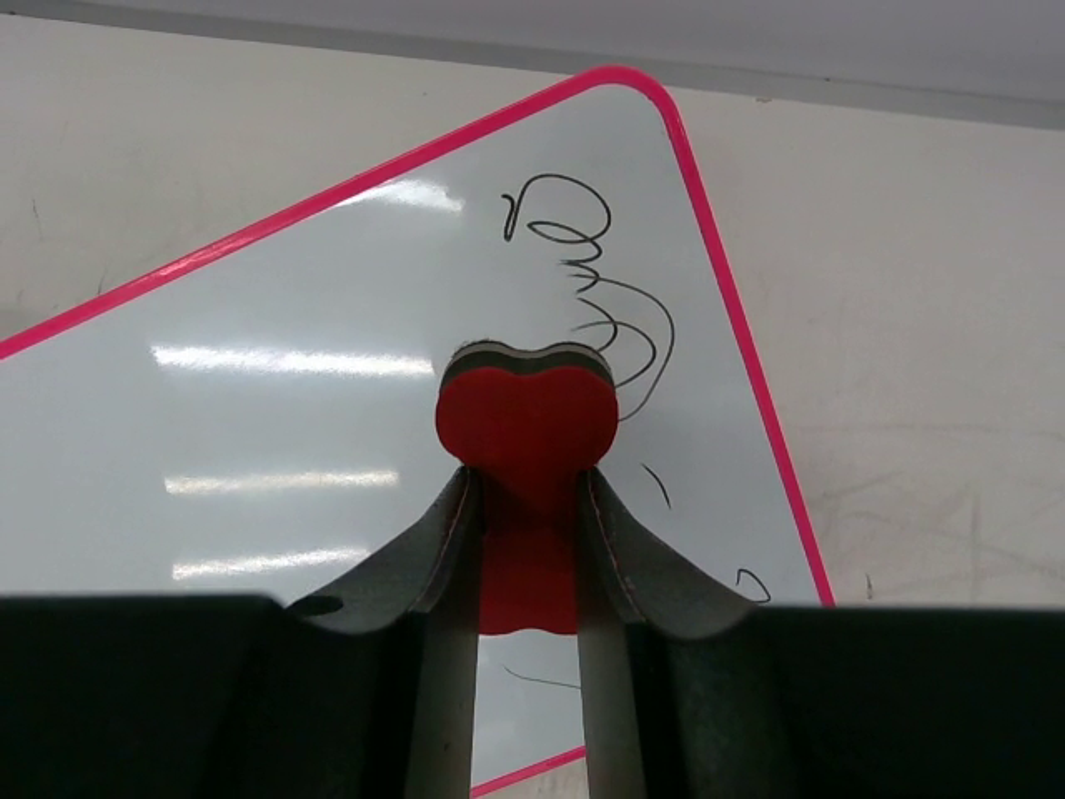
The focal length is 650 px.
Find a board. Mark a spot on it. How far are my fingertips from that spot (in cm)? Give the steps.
Where the fingertips would meet: at (528, 485), depth ≈ 14.9 cm
Board: at (217, 425), depth ≈ 25.9 cm
Ahead = object depth − fingertip depth = 25.9 − 14.9 = 11.0 cm
Right of the fingertips ≈ -12.6 cm
Down from the fingertips ≈ -1.1 cm
Straight-line distance = √(ahead² + right² + down²) = √(11.0² + (-12.6)² + (-1.1)²) = 16.8 cm
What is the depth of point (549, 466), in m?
0.145
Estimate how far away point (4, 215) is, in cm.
51.9
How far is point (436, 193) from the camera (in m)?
0.237
